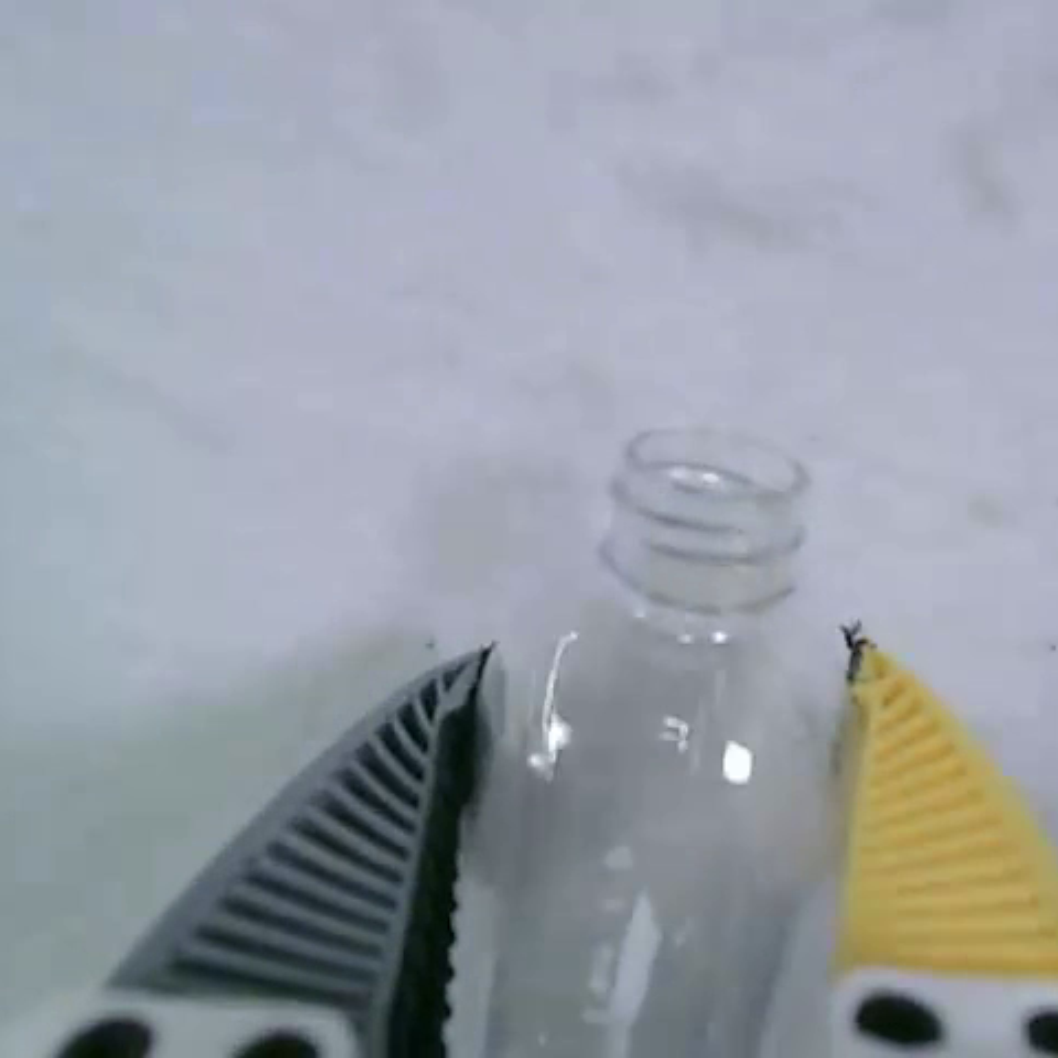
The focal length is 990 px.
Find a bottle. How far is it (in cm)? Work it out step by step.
Location: (662, 814)
Endpoints: (520, 742), (826, 748)
Span in the image = sqrt((826 - 520)**2 + (748 - 742)**2) = 306 px
True span ~ 4.1 cm
Depth = focal length * true span / span in the image = 990 * 4.1 / 306 = 13.3 cm
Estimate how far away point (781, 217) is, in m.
0.119
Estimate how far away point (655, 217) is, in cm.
11.8
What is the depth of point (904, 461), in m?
0.133
